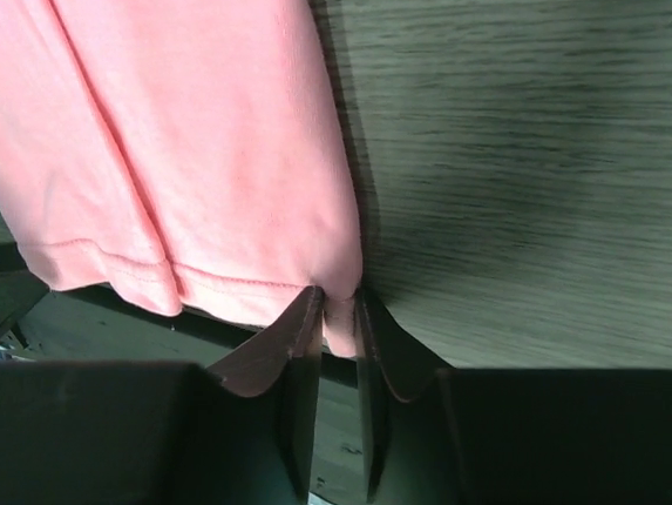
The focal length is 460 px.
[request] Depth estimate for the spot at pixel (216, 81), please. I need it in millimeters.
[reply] 124 millimeters
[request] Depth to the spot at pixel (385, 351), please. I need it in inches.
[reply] 3.6 inches
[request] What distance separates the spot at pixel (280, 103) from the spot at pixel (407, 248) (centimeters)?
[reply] 5.2 centimeters
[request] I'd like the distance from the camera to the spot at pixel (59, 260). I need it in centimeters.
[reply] 22.6 centimeters
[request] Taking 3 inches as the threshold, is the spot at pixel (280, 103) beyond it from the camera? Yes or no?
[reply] Yes
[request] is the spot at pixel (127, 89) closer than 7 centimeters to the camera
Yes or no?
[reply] No
